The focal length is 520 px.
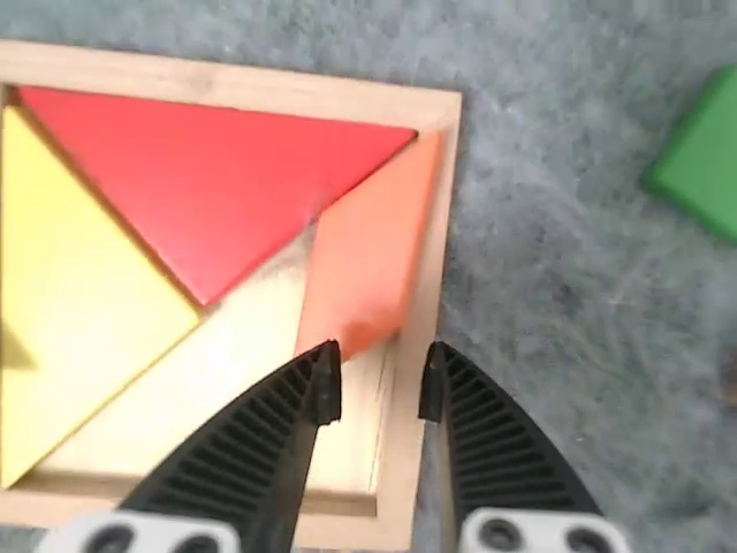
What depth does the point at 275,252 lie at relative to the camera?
5.39 inches

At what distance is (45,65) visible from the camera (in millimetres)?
127

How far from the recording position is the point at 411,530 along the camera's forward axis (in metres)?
0.143

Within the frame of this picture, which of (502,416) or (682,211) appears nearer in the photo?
(502,416)

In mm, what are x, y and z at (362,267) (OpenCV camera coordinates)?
(0, -1, 134)

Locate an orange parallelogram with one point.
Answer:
(372, 263)

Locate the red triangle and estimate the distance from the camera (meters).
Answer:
(219, 184), 0.132 meters

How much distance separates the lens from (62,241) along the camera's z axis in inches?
5.18

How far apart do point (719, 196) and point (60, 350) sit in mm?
175

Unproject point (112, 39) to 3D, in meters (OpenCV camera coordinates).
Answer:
(-0.064, -0.059, 0.135)

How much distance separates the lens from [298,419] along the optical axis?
101 mm

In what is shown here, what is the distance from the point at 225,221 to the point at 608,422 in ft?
0.398

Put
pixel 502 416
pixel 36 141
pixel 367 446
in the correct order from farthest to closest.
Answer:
pixel 367 446
pixel 36 141
pixel 502 416

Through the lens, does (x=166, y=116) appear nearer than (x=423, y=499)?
Yes

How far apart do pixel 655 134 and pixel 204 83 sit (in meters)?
0.119

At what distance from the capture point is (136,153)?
130mm

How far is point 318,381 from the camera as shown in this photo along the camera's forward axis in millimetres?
113

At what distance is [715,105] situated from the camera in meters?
0.133

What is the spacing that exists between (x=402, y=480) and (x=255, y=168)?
91 millimetres
